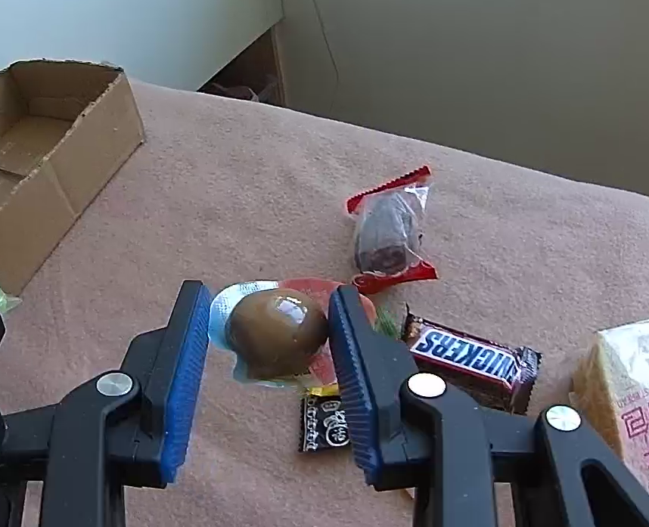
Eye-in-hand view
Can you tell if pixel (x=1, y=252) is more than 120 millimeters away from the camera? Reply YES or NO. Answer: YES
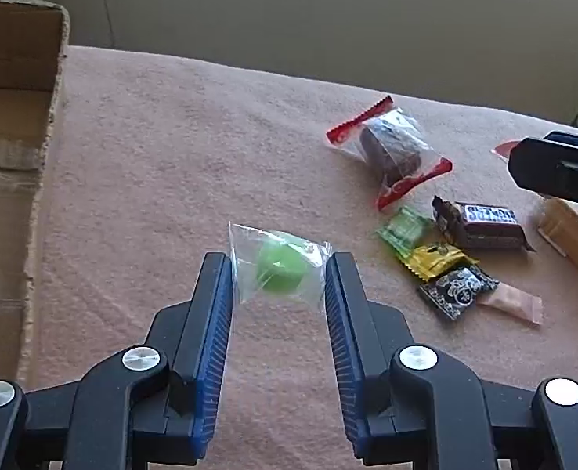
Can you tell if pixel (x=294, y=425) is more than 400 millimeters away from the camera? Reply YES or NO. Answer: NO
